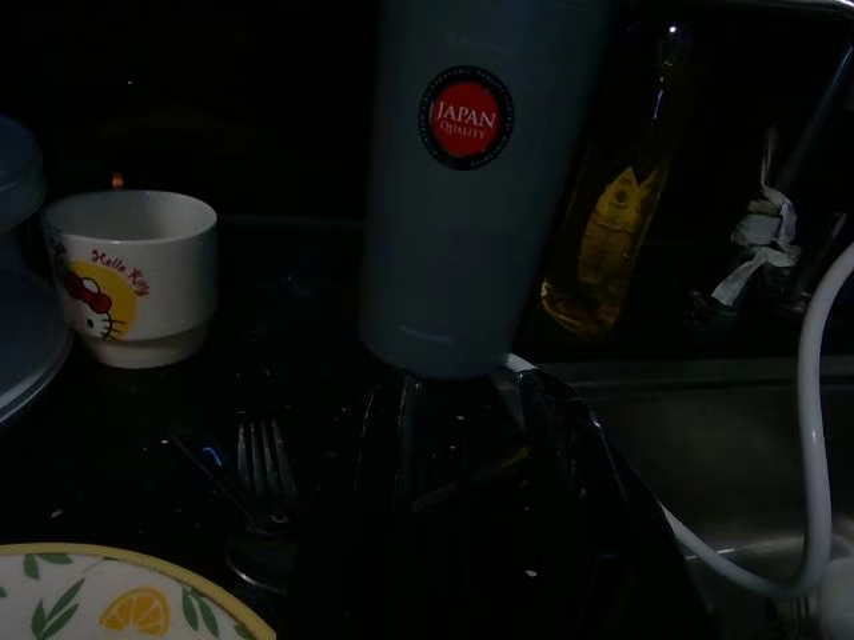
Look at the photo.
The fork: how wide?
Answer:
Around 0.023 meters, I'd say.
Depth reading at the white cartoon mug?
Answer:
Approximately 0.263 meters.
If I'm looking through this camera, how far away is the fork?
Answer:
0.249 meters.
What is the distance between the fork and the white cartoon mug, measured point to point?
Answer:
Best guess: 0.110 meters.
